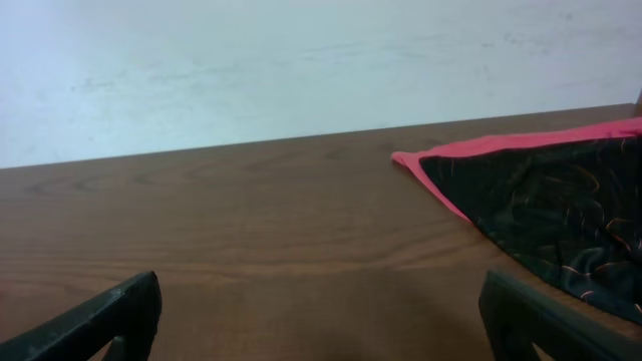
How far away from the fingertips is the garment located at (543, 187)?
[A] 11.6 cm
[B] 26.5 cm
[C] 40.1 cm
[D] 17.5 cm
C
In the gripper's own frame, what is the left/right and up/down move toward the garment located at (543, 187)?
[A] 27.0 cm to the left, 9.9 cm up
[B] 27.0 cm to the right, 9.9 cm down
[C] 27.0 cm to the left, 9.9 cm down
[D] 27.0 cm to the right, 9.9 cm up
B
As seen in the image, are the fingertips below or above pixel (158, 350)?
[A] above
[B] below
A
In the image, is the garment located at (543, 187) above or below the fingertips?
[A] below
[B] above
B
